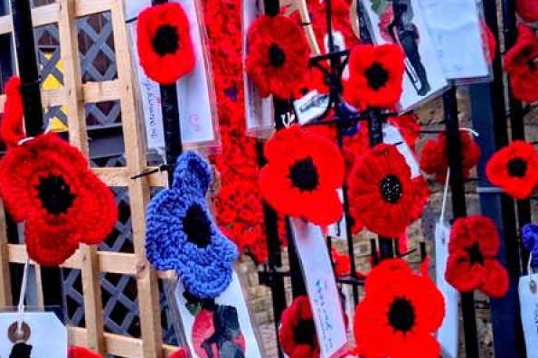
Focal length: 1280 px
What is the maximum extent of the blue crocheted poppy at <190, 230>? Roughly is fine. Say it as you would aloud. nine centimetres
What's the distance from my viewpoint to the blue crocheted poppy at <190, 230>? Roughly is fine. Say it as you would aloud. eighty centimetres
